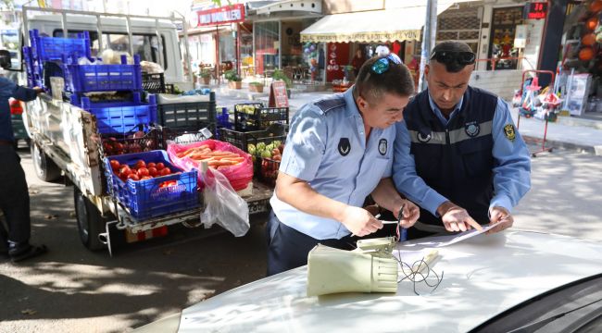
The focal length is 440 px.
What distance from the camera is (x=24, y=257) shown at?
171 inches

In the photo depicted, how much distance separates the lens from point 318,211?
6.16 ft

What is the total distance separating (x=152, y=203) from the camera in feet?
11.1

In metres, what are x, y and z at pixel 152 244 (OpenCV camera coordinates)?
(-1.61, 0.85, 4.75)

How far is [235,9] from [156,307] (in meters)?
16.8

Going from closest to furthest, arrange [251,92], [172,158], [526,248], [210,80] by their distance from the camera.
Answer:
[526,248], [172,158], [251,92], [210,80]

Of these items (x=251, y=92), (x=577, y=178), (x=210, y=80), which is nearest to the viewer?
(x=577, y=178)

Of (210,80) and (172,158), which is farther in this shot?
(210,80)

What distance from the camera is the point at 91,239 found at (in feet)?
14.3

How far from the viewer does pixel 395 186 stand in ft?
7.55

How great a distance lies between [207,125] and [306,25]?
675 inches

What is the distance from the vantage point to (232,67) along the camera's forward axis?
79.6 feet

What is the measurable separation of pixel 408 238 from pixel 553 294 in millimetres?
1119

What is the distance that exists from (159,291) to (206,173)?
1166 mm

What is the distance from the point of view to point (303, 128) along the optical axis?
1982 mm

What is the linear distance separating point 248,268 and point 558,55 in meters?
12.0

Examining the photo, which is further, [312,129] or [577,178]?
[577,178]

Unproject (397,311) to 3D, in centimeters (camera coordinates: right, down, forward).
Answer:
(32, 47, 143)

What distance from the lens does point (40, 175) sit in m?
7.05

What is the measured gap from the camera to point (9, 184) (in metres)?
4.22

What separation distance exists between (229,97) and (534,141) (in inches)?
445

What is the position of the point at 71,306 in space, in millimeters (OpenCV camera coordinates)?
(-1872, 1146, 3590)

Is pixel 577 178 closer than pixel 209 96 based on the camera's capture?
No
